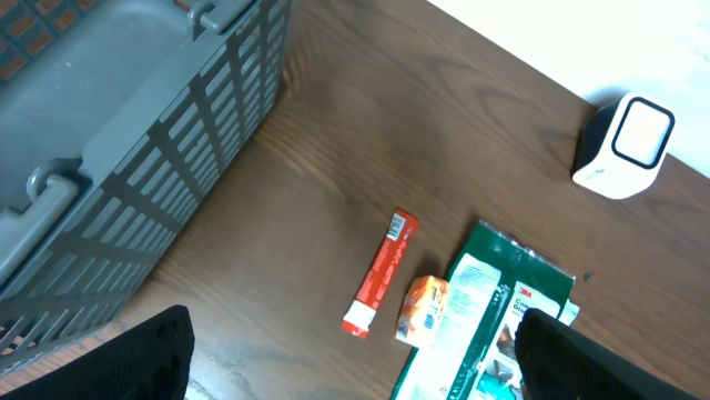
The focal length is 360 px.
> Can you tell me whether point [102, 131] or point [679, 311] is closer to the camera?
Point [102, 131]
> whats closer to the camera point [276, 275] or point [604, 212]
Point [276, 275]
> Give the depth of point [367, 352] relative to the camera. I need it in cm.
About 40.9 centimeters
> Please tell me the depth of point [576, 50] as seen from the camera. I need it in cm.
About 51.1 centimeters
